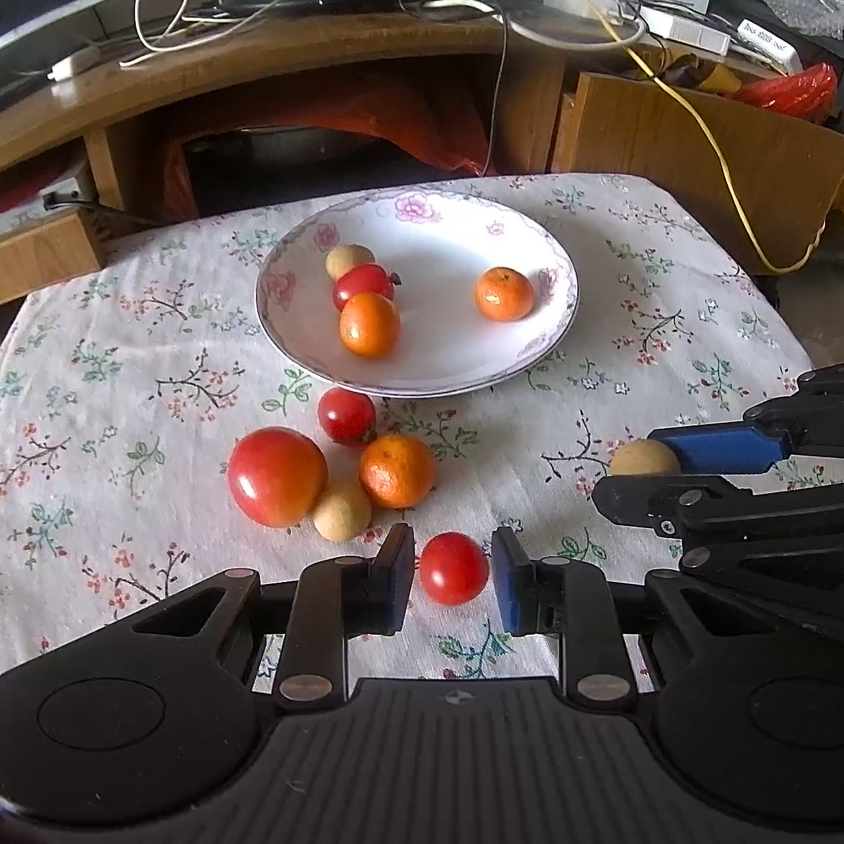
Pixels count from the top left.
In a horizontally flipped copy of this photo, is the small red tomato located at (453, 568) to the right or left of the large tomato located at (276, 475)?
[A] right
[B] left
Answer: B
If this shot were printed on clear film and looked at from the front, would the large tomato located at (276, 475) appear on the right or left of the small red tomato located at (453, 568)?
[A] right
[B] left
Answer: B
